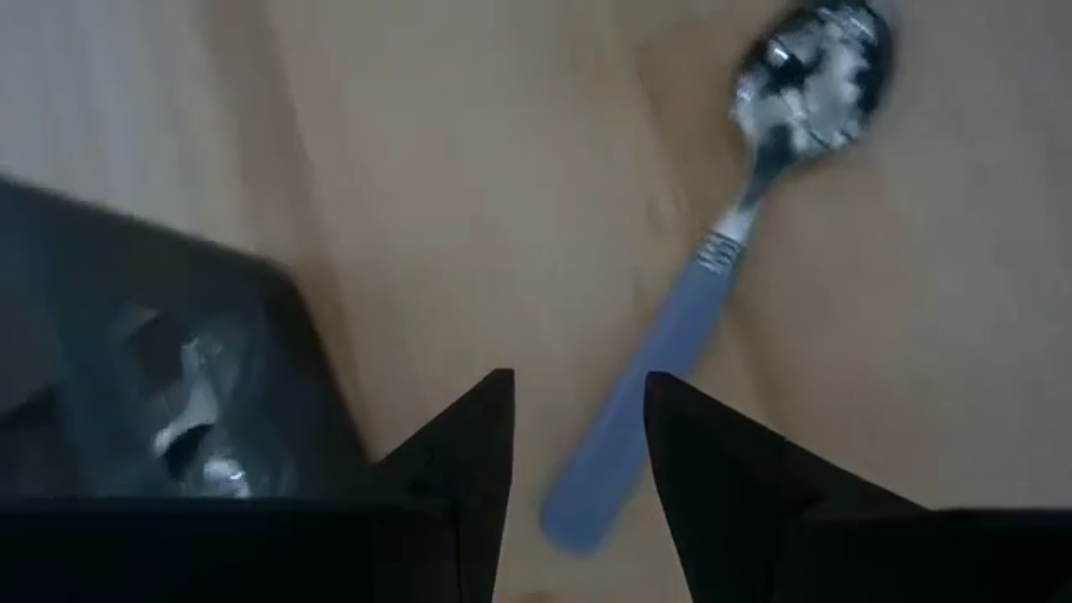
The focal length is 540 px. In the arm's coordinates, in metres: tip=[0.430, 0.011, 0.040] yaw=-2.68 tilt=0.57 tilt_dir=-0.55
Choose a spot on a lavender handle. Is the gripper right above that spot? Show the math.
Lavender handle: at (597, 478)
Going straight down, the gripper lands at: (623, 395)
Offset right in the image ≈ -0.008 m
Offset up in the image ≈ -0.022 m
Image right, in the arm's axes = (cos(yaw), sin(yaw)) = (cos(-2.68), sin(-2.68)) = (-0.895, -0.445)
Image up, in the arm's axes = (-sin(yaw), cos(yaw)) = (0.445, -0.895)
Move = offset right · image right + offset up · image up = -0.008 · (-0.895, -0.445) + (-0.022) · (0.445, -0.895) = (-0.003, 0.023) m
Target = tip + move = (0.430, 0.011) + (-0.003, 0.023) = (0.427, 0.034) m
Length of the move = √((-0.003)² + 0.023²) = 0.023 m
Lined up (within 0.02 m)? 0.023 ≥ 0.02, so no
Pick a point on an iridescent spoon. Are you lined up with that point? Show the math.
Iridescent spoon: at (813, 77)
Going straight down, the gripper lands at: (623, 395)
Offset right in the image ≈ 0.050 m
Offset up in the image ≈ 0.078 m
Image right, in the arm's axes = (cos(yaw), sin(yaw)) = (cos(-2.68), sin(-2.68)) = (-0.895, -0.445)
Image up, in the arm's axes = (-sin(yaw), cos(yaw)) = (0.445, -0.895)
Move = offset right · image right + offset up · image up = 0.050 · (-0.895, -0.445) + 0.078 · (0.445, -0.895) = (-0.010, -0.092) m
Target = tip + move = (0.430, 0.011) + (-0.010, -0.092) = (0.420, -0.081) m
Length of the move = √((-0.010)² + (-0.092)²) = 0.093 m
Lined up (within 0.02 m)? 0.093 ≥ 0.02, so no
